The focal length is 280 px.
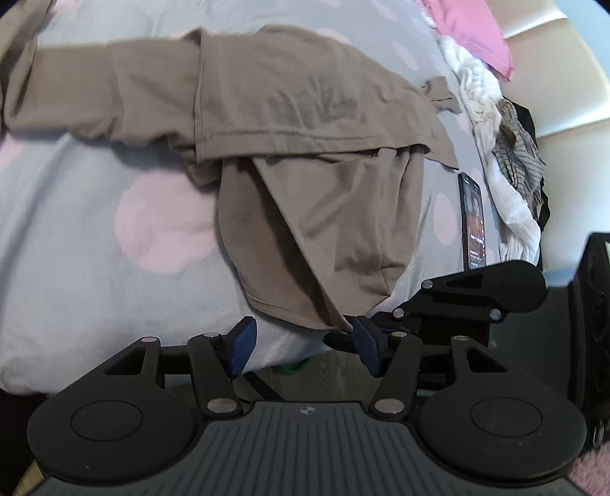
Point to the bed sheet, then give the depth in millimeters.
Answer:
[96,266], 133 millimeters

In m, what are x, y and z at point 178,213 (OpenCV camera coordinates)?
(-0.081, -0.027, 0.167)

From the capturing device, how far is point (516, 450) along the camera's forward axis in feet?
0.12

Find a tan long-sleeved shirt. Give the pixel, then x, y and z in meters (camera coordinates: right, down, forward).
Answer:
(312, 126), at (0.004, -0.098, 0.199)

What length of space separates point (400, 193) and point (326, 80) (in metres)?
0.13

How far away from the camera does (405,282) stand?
0.28 metres

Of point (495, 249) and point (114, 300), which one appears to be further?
point (495, 249)

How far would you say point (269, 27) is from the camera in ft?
0.52

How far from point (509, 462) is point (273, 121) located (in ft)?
0.62

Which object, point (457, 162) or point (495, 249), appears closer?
point (457, 162)

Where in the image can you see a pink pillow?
(472,30)

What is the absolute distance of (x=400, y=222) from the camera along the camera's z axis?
0.25 metres

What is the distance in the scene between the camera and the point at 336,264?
0.22 metres

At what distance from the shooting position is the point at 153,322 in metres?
0.15

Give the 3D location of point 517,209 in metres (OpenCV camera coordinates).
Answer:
(0.411, -0.093, 0.441)

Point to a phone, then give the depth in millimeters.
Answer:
(472, 221), 385 millimeters

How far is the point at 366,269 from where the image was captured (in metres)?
0.22

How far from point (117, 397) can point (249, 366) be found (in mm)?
136

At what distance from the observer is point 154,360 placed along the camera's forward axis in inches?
3.07

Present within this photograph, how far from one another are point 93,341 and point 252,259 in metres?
0.12

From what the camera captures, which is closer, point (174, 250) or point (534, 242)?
point (174, 250)
